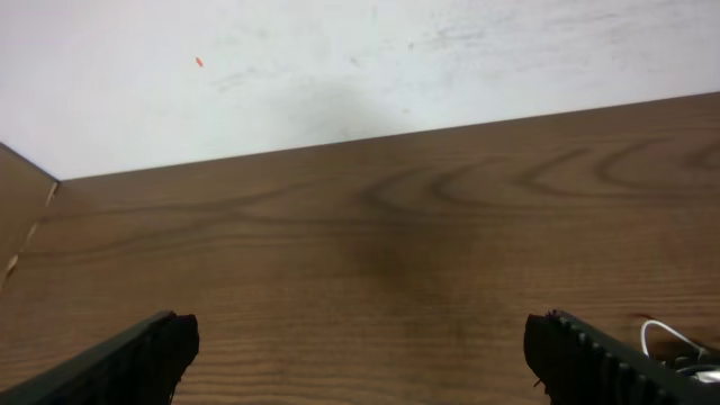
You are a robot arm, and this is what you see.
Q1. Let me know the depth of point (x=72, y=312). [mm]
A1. Somewhere near 473 millimeters.

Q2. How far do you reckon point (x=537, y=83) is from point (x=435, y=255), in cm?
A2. About 25.6 centimeters.

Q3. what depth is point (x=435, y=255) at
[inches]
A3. Roughly 16.9 inches.

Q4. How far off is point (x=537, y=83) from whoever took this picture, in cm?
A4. I'd estimate 46.3 centimeters.

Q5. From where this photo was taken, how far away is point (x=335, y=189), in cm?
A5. It's roughly 50.4 centimeters from the lens.

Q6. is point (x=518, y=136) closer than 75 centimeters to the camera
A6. yes

